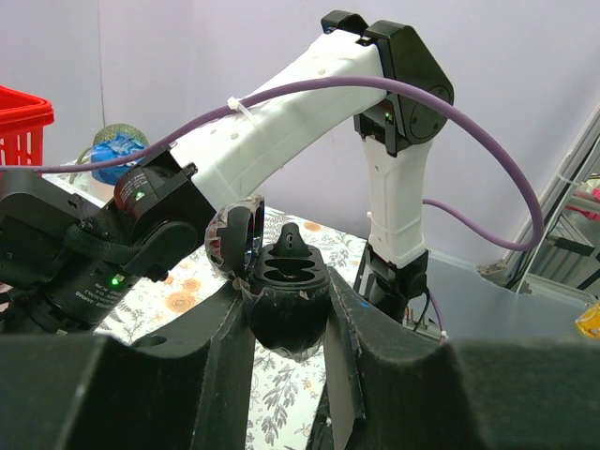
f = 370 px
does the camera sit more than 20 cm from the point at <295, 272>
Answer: Nope.
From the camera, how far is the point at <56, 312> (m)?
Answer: I'd say 0.256 m.
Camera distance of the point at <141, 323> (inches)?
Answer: It's 19.5 in away.
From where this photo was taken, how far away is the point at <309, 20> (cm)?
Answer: Depth: 70.4 cm.
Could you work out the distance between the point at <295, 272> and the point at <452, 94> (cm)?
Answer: 29.5 cm
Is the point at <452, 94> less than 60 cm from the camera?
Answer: Yep.
